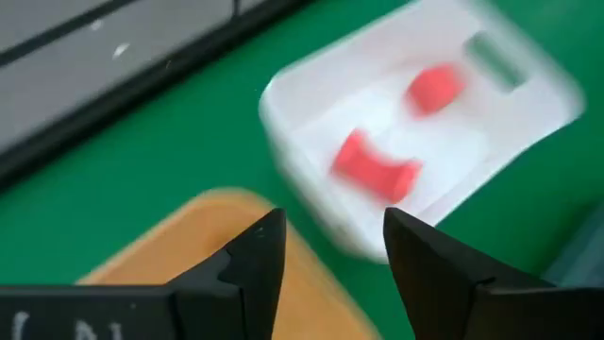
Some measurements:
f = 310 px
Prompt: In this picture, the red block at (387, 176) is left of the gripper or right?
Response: right

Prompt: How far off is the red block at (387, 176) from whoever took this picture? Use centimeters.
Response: 23.8 cm

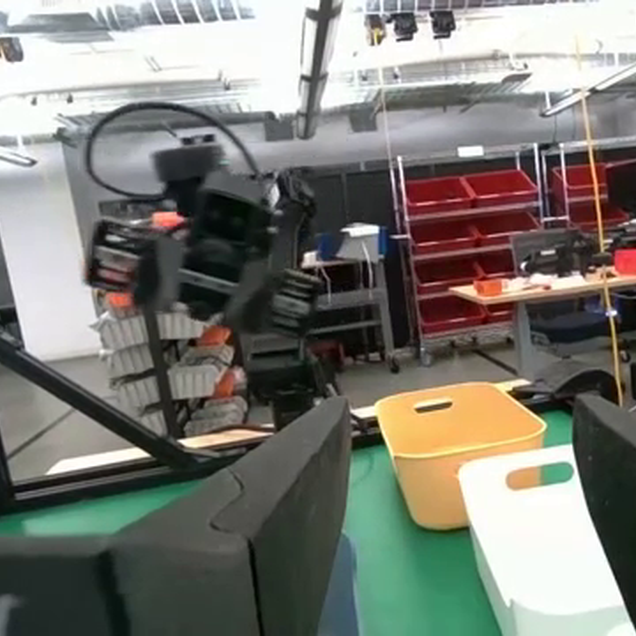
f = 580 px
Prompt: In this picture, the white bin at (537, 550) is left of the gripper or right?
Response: right

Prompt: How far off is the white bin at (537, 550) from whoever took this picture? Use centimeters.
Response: 40.8 cm

